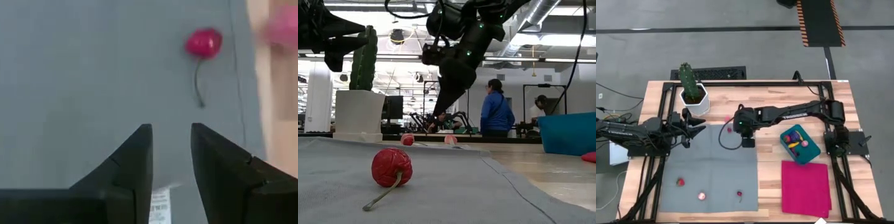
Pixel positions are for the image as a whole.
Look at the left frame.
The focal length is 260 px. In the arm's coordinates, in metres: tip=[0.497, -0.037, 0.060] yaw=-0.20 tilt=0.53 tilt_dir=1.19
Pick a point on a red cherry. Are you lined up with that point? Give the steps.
Red cherry: at (202, 44)
Going straight down, the gripper lands at: (152, 132)
Gap right in the picture: about 0.032 m
Gap up in the picture: about 0.059 m
Picture right, in the arm's axes = (cos(yaw), sin(yaw)) = (cos(-0.20), sin(-0.20)) = (0.980, -0.199)
Picture up, in the arm's axes = (-sin(yaw), cos(yaw)) = (0.199, 0.980)
Move = gap right * picture right + gap up * picture up = 0.032 * (0.980, -0.199) + 0.059 * (0.199, 0.980) = (0.043, 0.051) m
New position = tip + move = (0.497, -0.037) + (0.043, 0.051) = (0.540, 0.014) m
Distance to move = sqrt(0.043^2 + 0.051^2) = 0.067 m
Lined up (within 0.02 m)? 0.067 >= 0.02, so no
